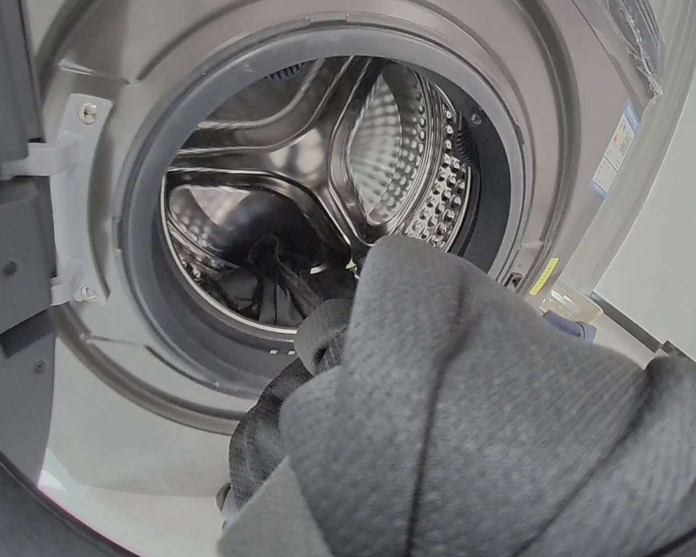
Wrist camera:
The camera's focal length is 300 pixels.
In terms of distance to the camera, between the spot at <229, 426> and the spot at <607, 263> the larger belongs to the spot at <607, 263>.
Between the spot at <635, 14> and the spot at <252, 214>, the one closer to the camera is the spot at <635, 14>.
Comparing the spot at <213, 385> and the spot at <228, 271>, the more distant object is the spot at <228, 271>.
From where the picture was taken, the spot at <632, 72> is about 16.7 cm away.
